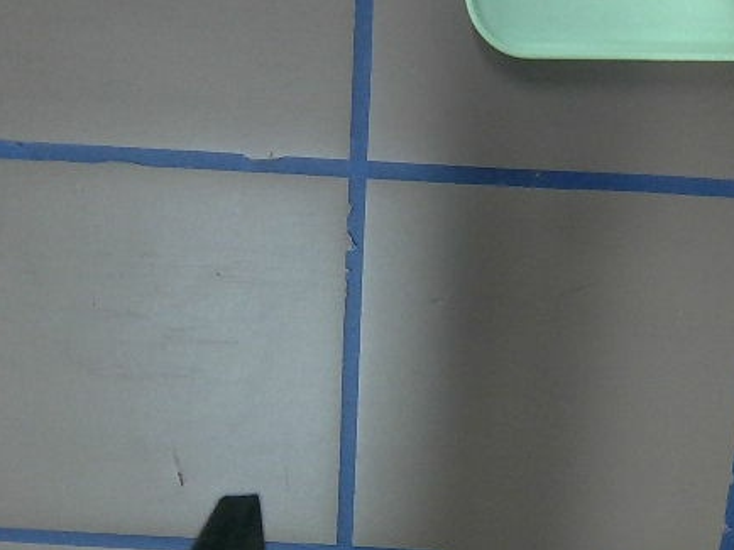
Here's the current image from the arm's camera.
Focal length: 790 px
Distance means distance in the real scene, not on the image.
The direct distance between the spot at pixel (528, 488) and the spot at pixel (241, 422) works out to 18cm.
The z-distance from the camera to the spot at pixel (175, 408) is 48cm.
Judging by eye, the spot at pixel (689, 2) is 41cm from the camera.
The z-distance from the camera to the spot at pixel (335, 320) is 46cm.
